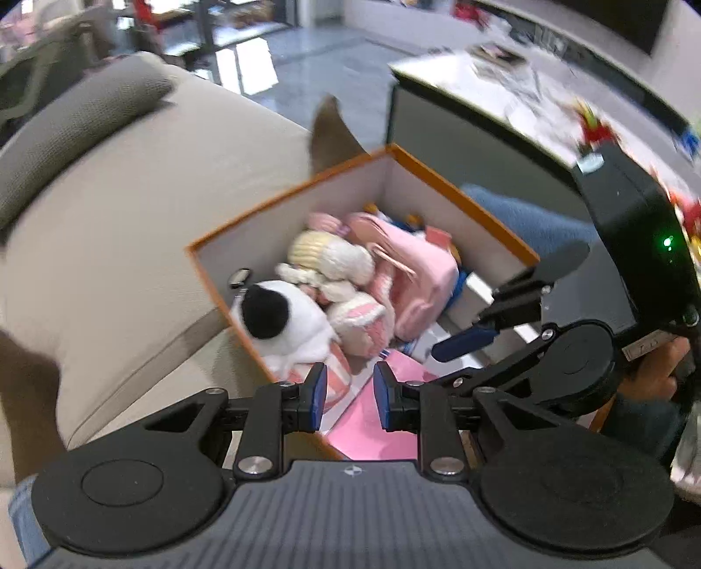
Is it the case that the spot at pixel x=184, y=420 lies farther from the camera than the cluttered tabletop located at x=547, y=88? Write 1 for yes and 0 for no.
0

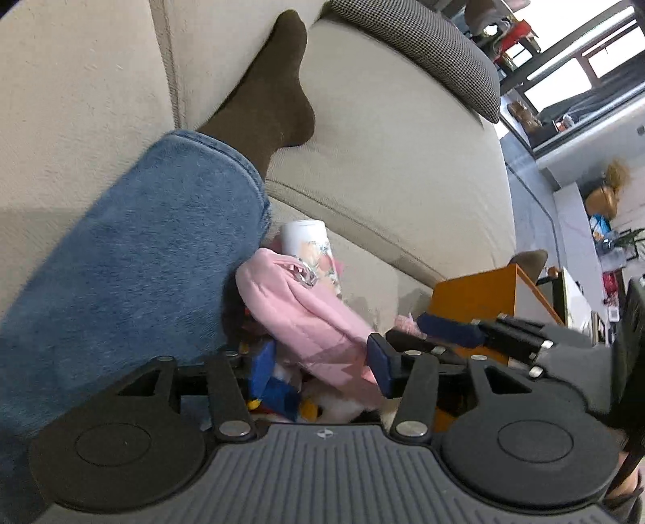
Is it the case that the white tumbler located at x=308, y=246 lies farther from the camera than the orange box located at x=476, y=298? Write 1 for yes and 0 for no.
0

